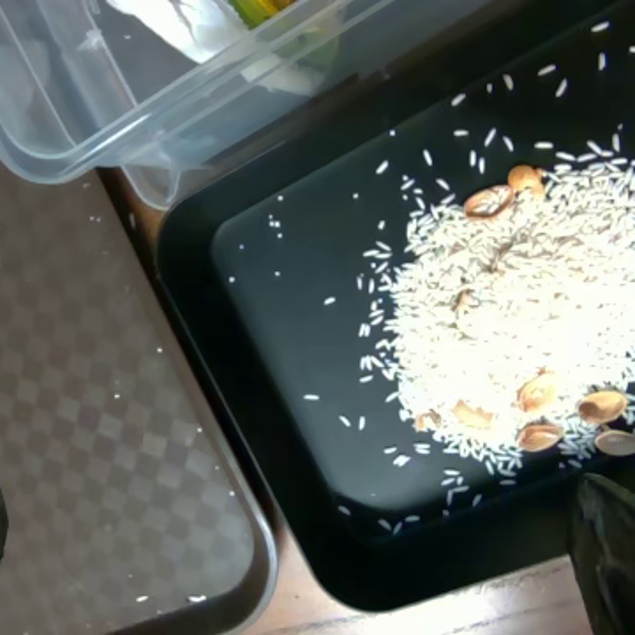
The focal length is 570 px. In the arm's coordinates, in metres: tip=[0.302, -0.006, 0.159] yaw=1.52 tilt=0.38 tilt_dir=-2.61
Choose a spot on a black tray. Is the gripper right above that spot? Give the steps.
Black tray: at (277, 346)
Going straight down, the gripper lands at: (360, 352)
Offset right in the picture ≈ -0.038 m
Offset up in the picture ≈ 0.001 m
Picture right, in the arm's axes = (cos(yaw), sin(yaw)) = (cos(1.52), sin(1.52)) = (0.051, 0.999)
Picture up, in the arm's axes = (-sin(yaw), cos(yaw)) = (-0.999, 0.051)
Move = offset right × picture right + offset up × picture up = -0.038 × (0.051, 0.999) + 0.001 × (-0.999, 0.051) = (-0.003, -0.038) m
New position = tip + move = (0.302, -0.006) + (-0.003, -0.038) = (0.299, -0.044) m
Length of the move = √((-0.003)² + (-0.038)²) = 0.038 m
Lined up (within 0.02 m)? 0.038 ≥ 0.02, so no
